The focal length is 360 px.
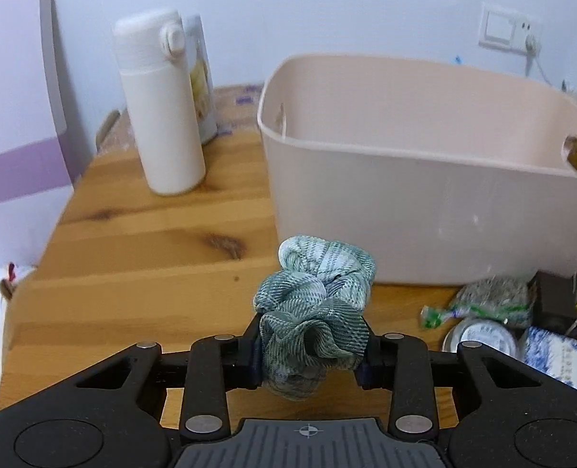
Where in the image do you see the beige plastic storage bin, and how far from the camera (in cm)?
(430, 209), 18.5 cm

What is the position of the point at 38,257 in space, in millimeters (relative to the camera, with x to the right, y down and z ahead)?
(-505, 45, 589)

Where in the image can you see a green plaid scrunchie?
(316,305)

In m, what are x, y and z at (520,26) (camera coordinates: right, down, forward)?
(0.471, -0.434, 0.525)

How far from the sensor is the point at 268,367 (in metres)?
0.118

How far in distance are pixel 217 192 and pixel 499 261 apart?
0.259 m

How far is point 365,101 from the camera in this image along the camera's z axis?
0.334 m

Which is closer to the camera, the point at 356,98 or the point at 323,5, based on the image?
the point at 356,98

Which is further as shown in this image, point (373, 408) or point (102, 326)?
point (102, 326)

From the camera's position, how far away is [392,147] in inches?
14.34

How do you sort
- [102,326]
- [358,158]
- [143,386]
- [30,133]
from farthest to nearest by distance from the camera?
[30,133]
[102,326]
[358,158]
[143,386]

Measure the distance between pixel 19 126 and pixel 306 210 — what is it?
558mm

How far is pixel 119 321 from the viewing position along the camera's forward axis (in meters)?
0.237

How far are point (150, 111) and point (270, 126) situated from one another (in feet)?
0.404

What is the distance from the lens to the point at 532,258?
0.671 feet

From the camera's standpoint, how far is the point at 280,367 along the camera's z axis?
116 millimetres

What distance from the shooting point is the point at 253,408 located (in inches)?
7.47

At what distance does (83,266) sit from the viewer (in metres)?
0.279

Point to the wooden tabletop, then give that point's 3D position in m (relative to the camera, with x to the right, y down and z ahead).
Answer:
[144, 257], at (-0.122, 0.020, 0.284)

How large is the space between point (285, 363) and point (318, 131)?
283mm
